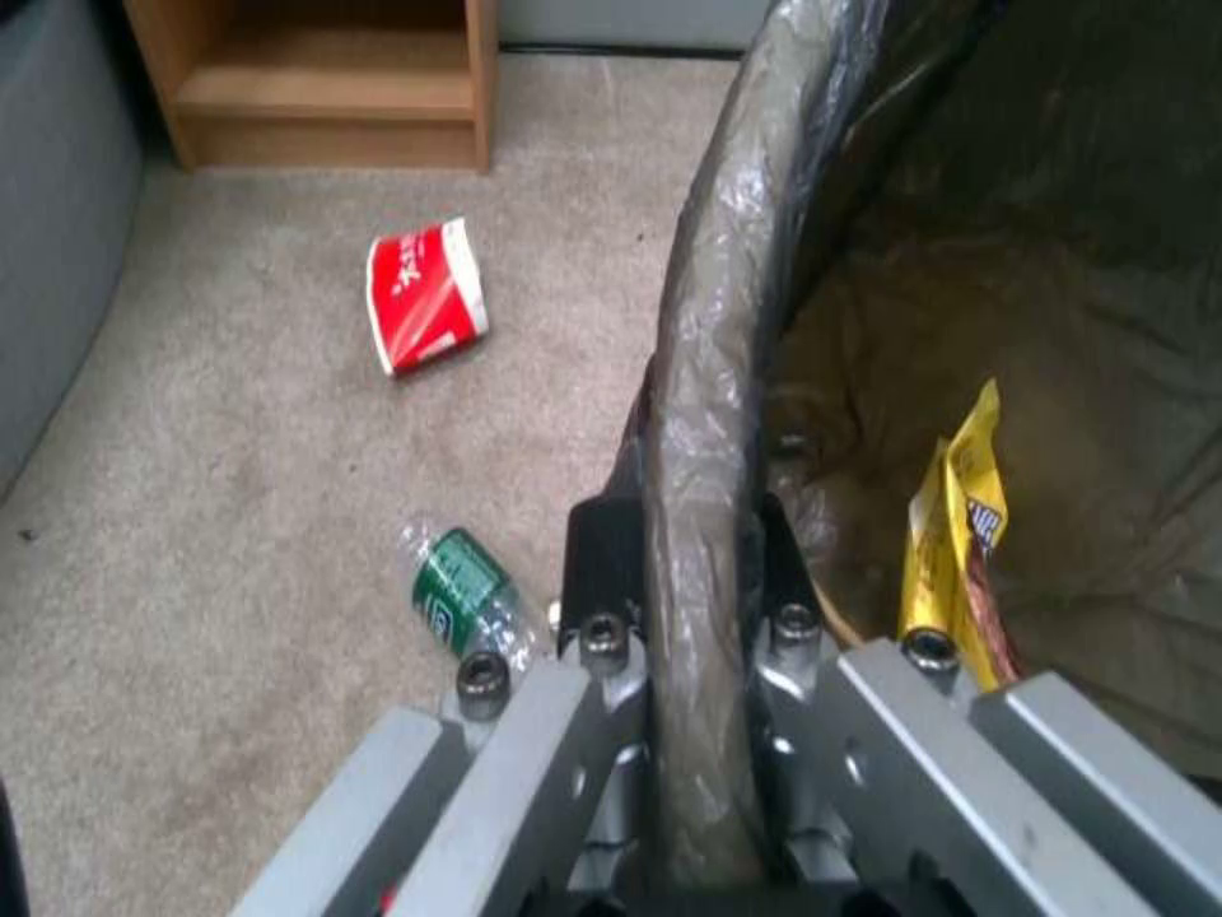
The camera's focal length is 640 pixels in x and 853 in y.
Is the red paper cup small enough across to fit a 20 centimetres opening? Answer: Yes.
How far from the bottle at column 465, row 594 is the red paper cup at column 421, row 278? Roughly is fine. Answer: Approx. 28 centimetres.
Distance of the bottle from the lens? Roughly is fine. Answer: Approx. 45 centimetres.
